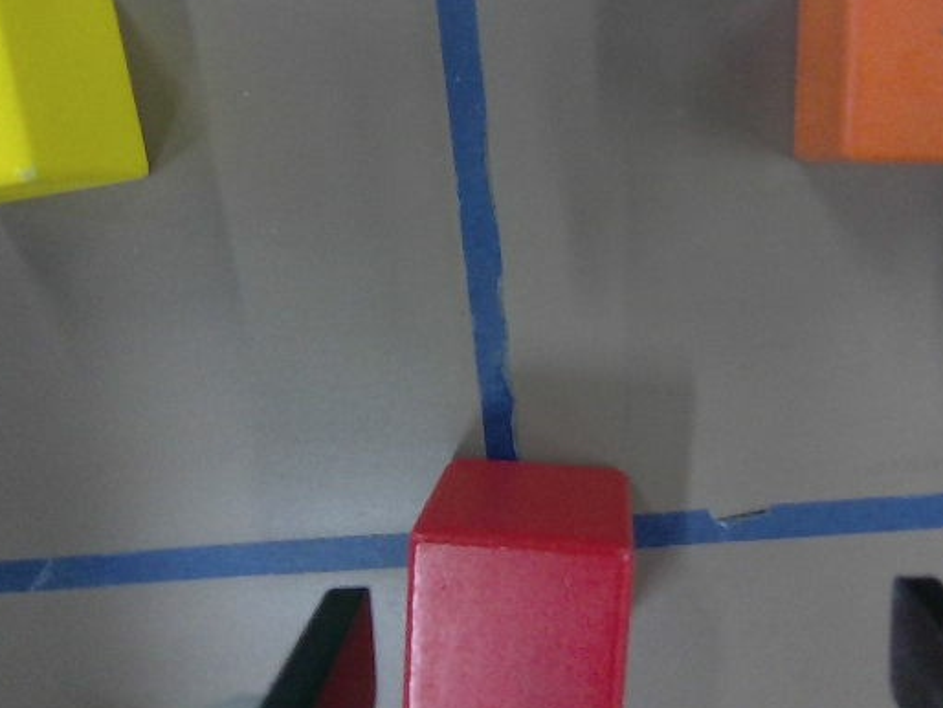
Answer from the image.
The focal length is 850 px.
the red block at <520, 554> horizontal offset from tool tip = 2.2 centimeters to the left.
